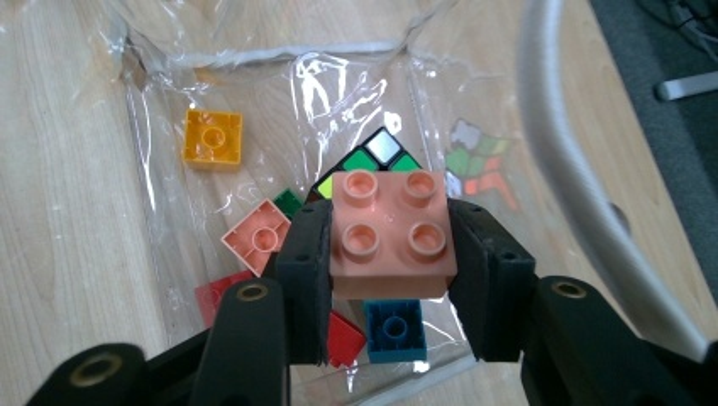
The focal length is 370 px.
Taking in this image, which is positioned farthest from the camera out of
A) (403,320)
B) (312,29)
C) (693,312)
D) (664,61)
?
(664,61)

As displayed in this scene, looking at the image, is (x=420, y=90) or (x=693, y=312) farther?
(x=693, y=312)

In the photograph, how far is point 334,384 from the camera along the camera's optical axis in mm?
232

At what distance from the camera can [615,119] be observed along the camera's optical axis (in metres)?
0.343

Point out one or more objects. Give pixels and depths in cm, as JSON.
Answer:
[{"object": "smaller pink brick", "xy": [256, 239], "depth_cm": 19.3}, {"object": "orange brick", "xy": [212, 137], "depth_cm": 21.9}, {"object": "blue brick", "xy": [393, 330], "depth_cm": 21.2}, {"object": "pink four-stud brick", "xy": [390, 232], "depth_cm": 9.2}]

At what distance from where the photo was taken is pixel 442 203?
0.318 feet

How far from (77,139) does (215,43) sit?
10.5 cm

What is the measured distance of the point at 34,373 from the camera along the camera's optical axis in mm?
193

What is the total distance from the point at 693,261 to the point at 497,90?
9.70 inches

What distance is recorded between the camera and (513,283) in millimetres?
68

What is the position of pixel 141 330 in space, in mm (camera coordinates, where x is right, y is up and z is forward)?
(-124, -73, 209)

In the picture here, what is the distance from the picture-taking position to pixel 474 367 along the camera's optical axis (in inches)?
10.29

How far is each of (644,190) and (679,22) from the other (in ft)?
5.482

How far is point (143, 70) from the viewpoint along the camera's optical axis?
188 millimetres

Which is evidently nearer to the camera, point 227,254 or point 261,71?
point 227,254

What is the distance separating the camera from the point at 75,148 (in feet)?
0.706

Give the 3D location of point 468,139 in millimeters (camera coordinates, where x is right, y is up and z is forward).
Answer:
(87, 51, 293)

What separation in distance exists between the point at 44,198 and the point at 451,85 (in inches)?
11.16
